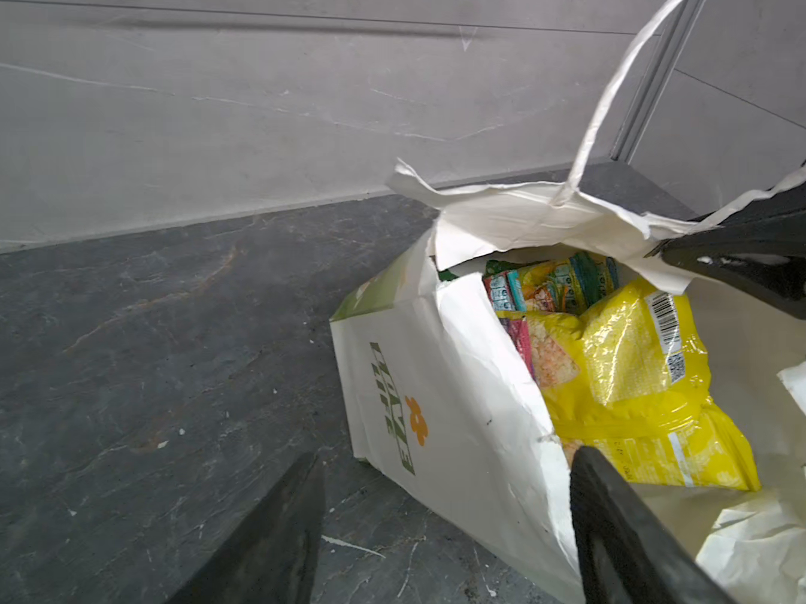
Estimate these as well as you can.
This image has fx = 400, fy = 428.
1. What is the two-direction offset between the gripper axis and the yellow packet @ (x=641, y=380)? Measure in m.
Right by 0.109m, down by 0.076m.
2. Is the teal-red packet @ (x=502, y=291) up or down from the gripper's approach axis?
Down.
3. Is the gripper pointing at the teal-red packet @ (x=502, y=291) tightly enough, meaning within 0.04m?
No.
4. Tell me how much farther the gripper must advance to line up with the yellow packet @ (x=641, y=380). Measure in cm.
10.7cm.
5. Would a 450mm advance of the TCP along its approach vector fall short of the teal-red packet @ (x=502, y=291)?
No.
